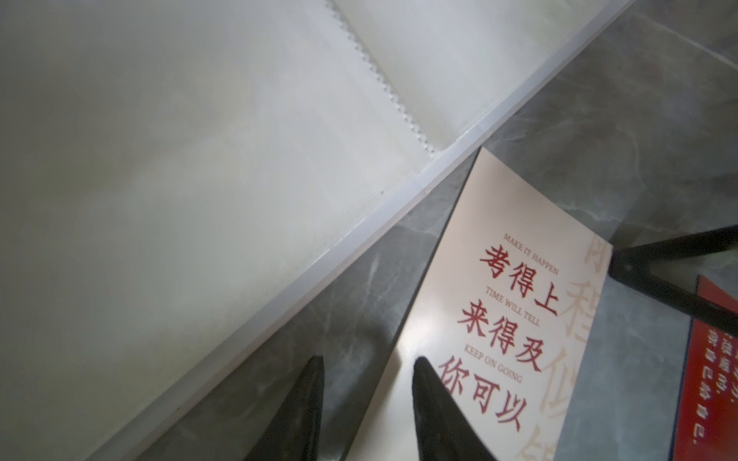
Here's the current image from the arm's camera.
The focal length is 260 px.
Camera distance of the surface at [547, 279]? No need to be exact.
Its depth is about 13 centimeters.
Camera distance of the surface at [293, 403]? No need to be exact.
Its depth is about 7 centimeters.
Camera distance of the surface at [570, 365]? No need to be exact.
Its depth is about 13 centimeters.
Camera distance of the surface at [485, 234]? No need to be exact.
Its depth is about 12 centimeters.
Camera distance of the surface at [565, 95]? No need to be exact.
Its depth is about 15 centimeters.
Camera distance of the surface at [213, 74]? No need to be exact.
Its depth is about 9 centimeters.
